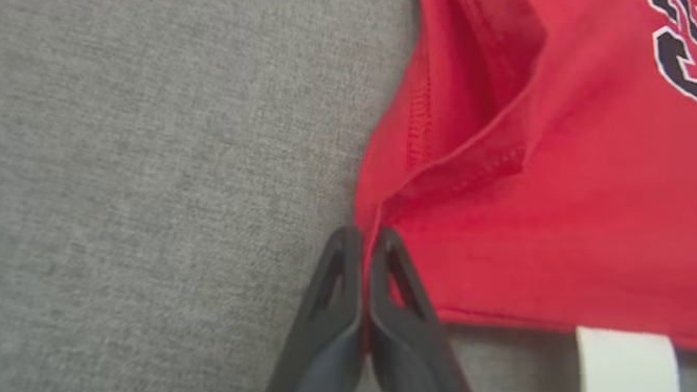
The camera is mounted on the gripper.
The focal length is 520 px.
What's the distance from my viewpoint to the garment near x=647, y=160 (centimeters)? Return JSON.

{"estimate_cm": 16.7}

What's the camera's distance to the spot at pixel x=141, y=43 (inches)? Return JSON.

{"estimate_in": 5.4}

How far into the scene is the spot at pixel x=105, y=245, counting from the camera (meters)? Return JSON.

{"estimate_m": 0.109}

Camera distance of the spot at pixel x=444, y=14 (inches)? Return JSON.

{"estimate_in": 6.8}

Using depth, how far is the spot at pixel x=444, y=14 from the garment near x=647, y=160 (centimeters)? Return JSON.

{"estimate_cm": 8.3}

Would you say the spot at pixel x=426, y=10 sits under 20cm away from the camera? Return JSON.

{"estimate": true}

